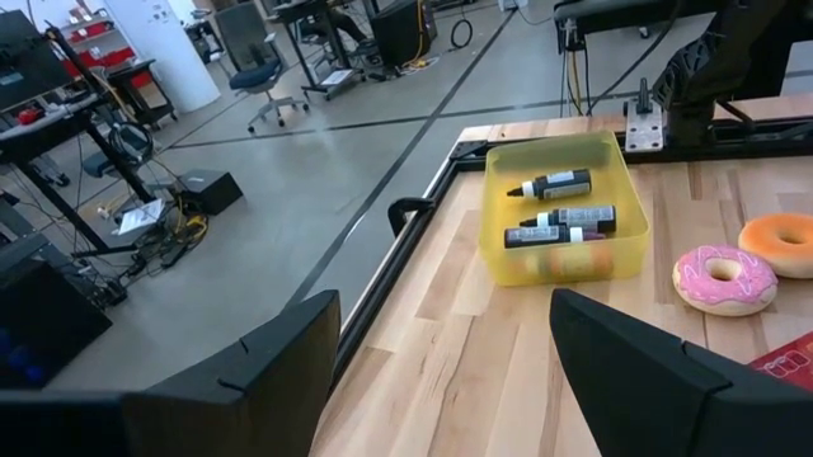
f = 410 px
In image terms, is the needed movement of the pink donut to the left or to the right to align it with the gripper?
Left
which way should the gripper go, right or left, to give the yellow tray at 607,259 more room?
Left
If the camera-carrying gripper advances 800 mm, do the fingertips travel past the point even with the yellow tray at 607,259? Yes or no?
Yes
